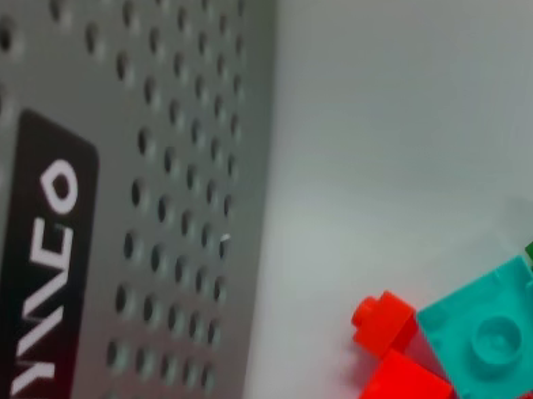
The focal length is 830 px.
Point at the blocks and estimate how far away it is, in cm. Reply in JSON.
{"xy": [520, 367], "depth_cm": 20.5}
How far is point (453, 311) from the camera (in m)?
0.21
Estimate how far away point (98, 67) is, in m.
0.14
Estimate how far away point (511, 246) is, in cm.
21.8
